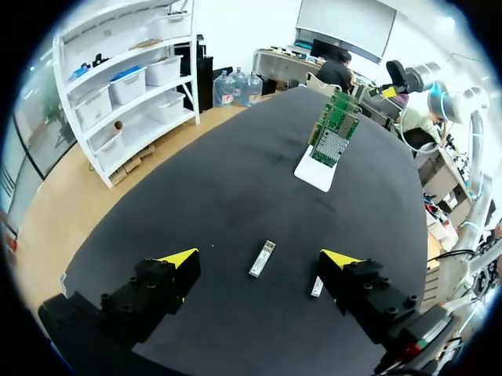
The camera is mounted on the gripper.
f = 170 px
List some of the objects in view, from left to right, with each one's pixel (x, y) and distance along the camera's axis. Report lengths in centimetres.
- white metal shelf: [138, 132]; 118.4 cm
- white storage bin: [165, 70]; 90.2 cm
- white storage bin: [169, 108]; 119.4 cm
- black cabinet: [204, 64]; 131.5 cm
- clear plastic water jug: [223, 86]; 168.8 cm
- clear plastic water jug: [240, 78]; 177.4 cm
- clear plastic water jug: [251, 92]; 181.8 cm
- white plastic stand: [309, 170]; 33.6 cm
- white chair: [313, 83]; 154.0 cm
- green circuit board: [330, 135]; 26.2 cm

